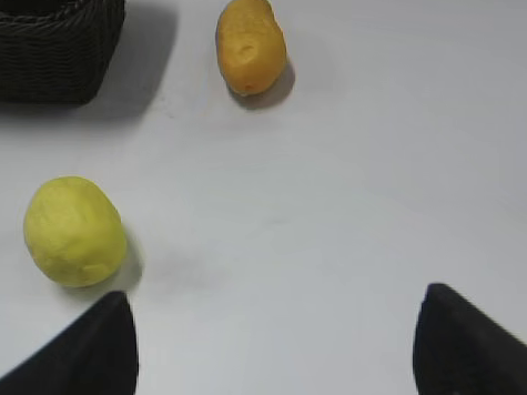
> For this image, determine the depth of the orange fruit seen at (251, 43). Measure in inches. A rough figure will do.
roughly 19 inches
> How far sideways must you move the gripper to be aligned with the yellow fruit seen at (75, 231), in inches? A rough figure will do.
left 5 inches
> Based on the hand-eye camera, up or down to aim at the orange fruit seen at (251, 43)?
up
